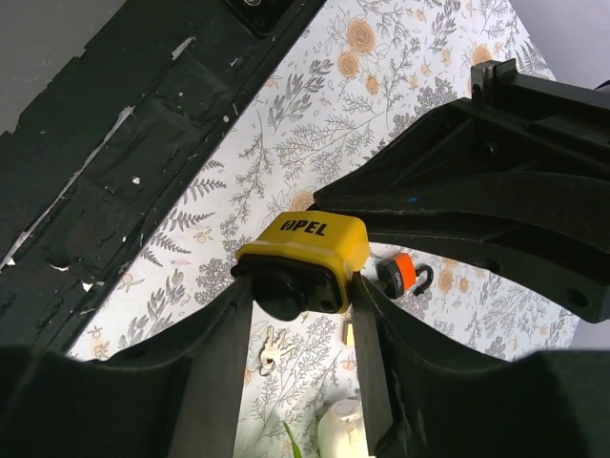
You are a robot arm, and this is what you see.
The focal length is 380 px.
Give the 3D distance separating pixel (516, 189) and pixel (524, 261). 3.2 centimeters.
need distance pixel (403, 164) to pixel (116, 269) 26.5 centimeters.
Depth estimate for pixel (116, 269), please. 32.3 centimeters.
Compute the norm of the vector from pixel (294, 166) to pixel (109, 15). 20.9 centimeters.
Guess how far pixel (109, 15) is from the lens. 31.2 centimeters.
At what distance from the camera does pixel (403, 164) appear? 17.5 centimeters.
